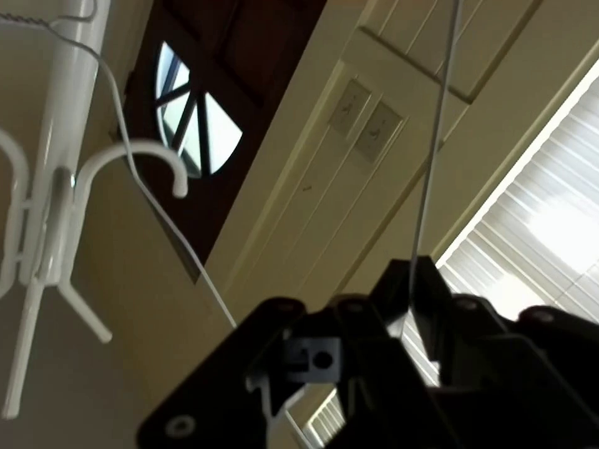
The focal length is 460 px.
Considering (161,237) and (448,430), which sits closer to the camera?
(448,430)

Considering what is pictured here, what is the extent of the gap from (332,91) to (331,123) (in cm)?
7.2

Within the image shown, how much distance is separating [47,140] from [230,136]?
871mm

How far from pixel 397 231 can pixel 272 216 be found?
397 millimetres

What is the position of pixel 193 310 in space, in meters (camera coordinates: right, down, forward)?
(-0.336, 0.273, 1.474)

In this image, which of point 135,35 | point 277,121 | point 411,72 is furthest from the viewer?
point 135,35

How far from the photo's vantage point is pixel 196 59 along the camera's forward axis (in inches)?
59.51

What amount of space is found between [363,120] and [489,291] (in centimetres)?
43.3

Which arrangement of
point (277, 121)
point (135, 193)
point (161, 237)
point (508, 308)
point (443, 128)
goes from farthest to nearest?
point (135, 193) → point (161, 237) → point (277, 121) → point (443, 128) → point (508, 308)

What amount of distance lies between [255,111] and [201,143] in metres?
0.290

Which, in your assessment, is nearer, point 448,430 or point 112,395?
point 448,430

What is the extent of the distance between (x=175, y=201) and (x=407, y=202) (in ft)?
3.061

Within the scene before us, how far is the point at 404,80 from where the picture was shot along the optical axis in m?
0.883

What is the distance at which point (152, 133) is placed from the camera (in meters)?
1.791

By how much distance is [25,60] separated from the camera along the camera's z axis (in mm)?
1754

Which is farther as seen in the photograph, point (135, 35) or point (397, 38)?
point (135, 35)

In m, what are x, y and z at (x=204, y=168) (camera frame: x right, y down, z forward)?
(-0.298, -0.176, 1.462)

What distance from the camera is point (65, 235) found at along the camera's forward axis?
1.851 feet

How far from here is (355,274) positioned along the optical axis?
3.244 feet

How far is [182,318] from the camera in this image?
152.0 centimetres

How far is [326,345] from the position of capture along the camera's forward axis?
0.110 meters

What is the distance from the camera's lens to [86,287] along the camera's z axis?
6.564 feet

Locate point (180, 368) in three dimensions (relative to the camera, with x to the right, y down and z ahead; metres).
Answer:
(-0.395, 0.478, 1.542)
